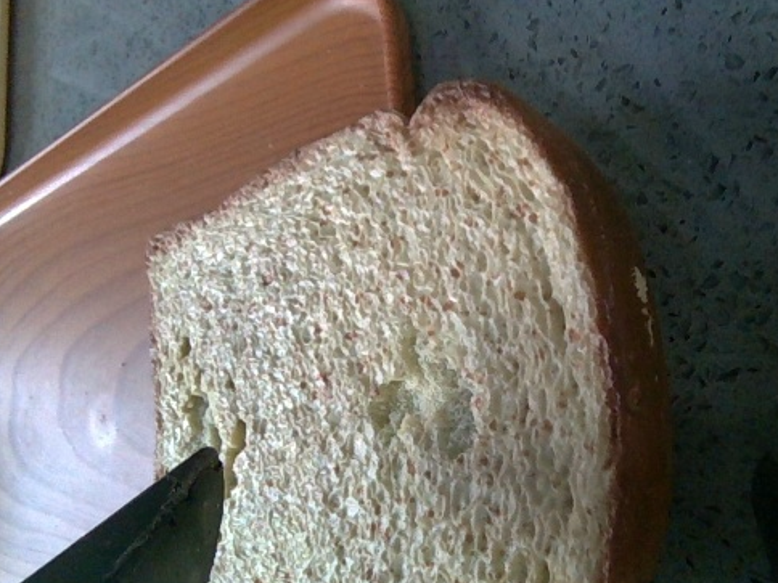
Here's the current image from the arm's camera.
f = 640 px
Question: Sideways adjustment for the wooden tray located at x=37, y=391 (inches)? Use signs: + is left.
Answer: 6.6

Question: How far forward until the jaws are level with the wooden tray located at x=37, y=391 (inches)?
Answer: 5.2

